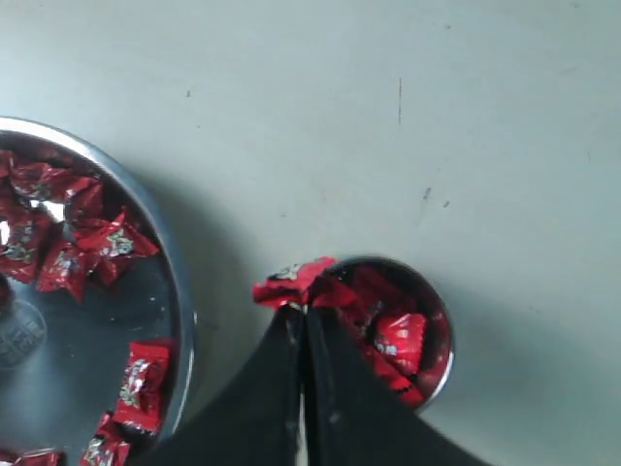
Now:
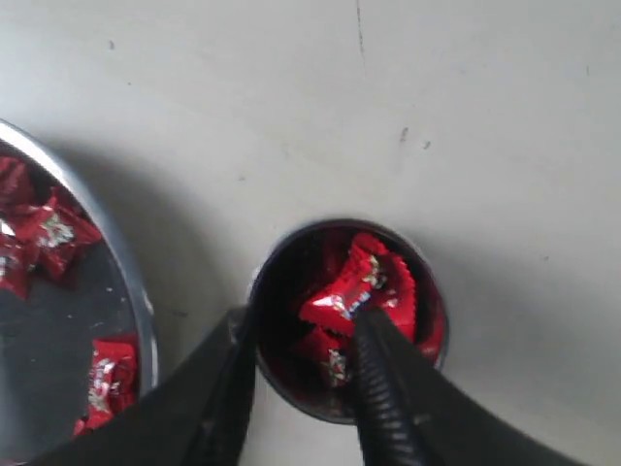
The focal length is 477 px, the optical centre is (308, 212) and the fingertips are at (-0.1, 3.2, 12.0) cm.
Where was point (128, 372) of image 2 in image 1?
[160, 372]
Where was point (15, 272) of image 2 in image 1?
[75, 275]
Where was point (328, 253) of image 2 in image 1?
[356, 284]
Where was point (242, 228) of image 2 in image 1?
[277, 257]
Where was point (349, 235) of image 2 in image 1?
[375, 271]
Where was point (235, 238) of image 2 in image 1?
[270, 264]
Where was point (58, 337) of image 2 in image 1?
[99, 336]
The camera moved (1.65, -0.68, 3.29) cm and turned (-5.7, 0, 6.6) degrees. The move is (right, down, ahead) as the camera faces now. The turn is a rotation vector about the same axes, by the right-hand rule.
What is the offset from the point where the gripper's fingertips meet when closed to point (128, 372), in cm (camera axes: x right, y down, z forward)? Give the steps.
In image 1: (160, 372)
Lens distortion: small
With the camera's turn undone = (160, 372) rotated by (5.7, 0, -6.6) degrees = (180, 336)
Disparity in x = 180 - 128 = 52 px
Pixels from centre = 180 - 308 = -128 px
Depth = (focal length * move right - pixels from centre * move ahead) / disparity = (477 * 1.65 - (-128) * 3.29) / 52 = (787.05 - (-421.12)) / 52 = 1208.17 / 52 = 23.2 cm
Right of the camera = (x - centre x) * depth / focal length = (128 - 308) * 23.2 / 477 = -8.8 cm
Down from the camera = (y - centre y) * depth / focal length = (372 - 212) * 23.2 / 477 = 7.8 cm
Offset = (right, down, depth) - fingertips = (-8.8, 7.8, 23.2) - (-0.1, 3.2, 12.0) = (-8.7, 4.6, 11.2) cm
Between the fingers? no
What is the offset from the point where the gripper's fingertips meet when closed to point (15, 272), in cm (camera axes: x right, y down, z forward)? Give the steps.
In image 1: (75, 275)
Lens distortion: small
With the camera's turn undone = (75, 275) rotated by (5.7, 0, -6.6) degrees = (84, 253)
Disparity in x = 84 - 15 = 69 px
Pixels from centre = 84 - 308 = -224 px
Depth = (focal length * move right - pixels from centre * move ahead) / disparity = (477 * 1.65 - (-224) * 3.29) / 69 = (787.05 - (-736.96)) / 69 = 1524.01 / 69 = 22.1 cm
Right of the camera = (x - centre x) * depth / focal length = (15 - 308) * 22.1 / 477 = -13.6 cm
Down from the camera = (y - centre y) * depth / focal length = (272 - 212) * 22.1 / 477 = 2.8 cm
Offset = (right, down, depth) - fingertips = (-13.6, 2.8, 22.1) - (-0.1, 3.2, 12.0) = (-13.5, -0.4, 10.1) cm
Between the fingers? no
